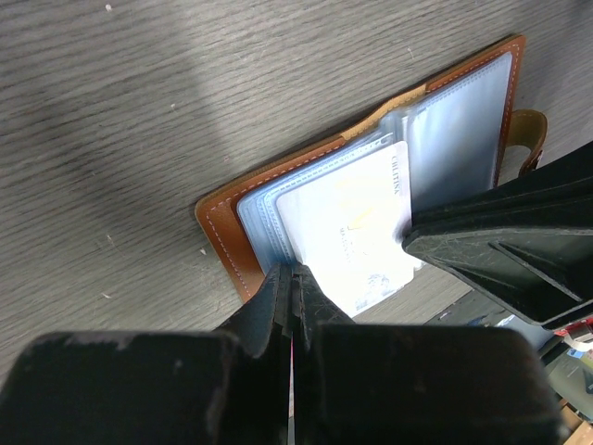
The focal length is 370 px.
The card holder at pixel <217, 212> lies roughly 0.04 m from the fingertips.
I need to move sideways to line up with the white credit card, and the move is 0.02 m right.
